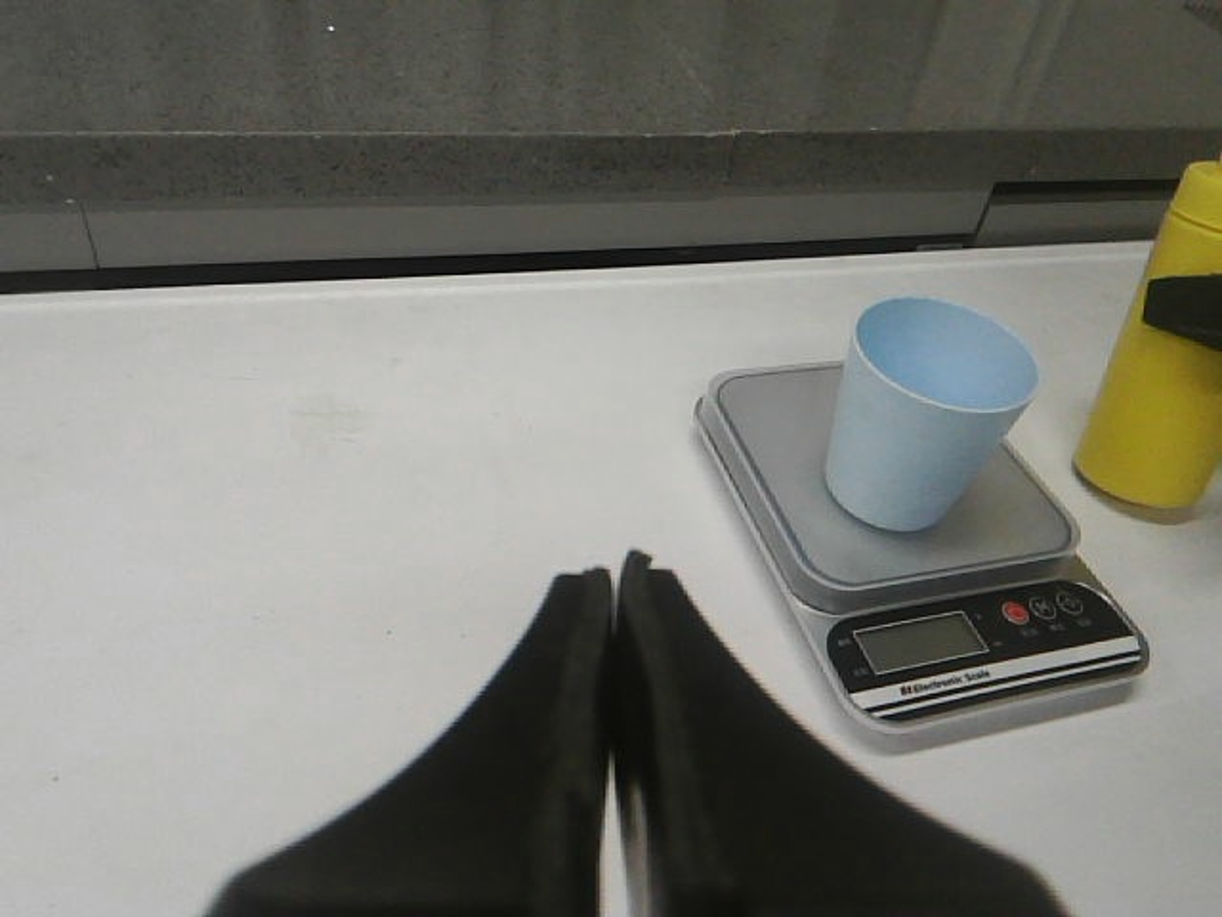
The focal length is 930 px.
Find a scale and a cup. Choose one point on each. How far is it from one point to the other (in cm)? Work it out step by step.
Scale: pixel (974, 616), depth ~ 40.5 cm
Cup: pixel (936, 383), depth ~ 42.2 cm
Difference across the image ~ 10.1 cm
Depth difference = 42.2 - 40.5 = 1.7 cm
Distance = sqrt(difference across the image**2 + depth difference**2) = sqrt(10.1**2 + 1.7**2) = 10.2 cm
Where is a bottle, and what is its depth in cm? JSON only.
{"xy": [1152, 440], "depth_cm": 46.5}
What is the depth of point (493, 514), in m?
0.448
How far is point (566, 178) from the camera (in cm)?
56.5
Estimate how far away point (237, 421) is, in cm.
47.6
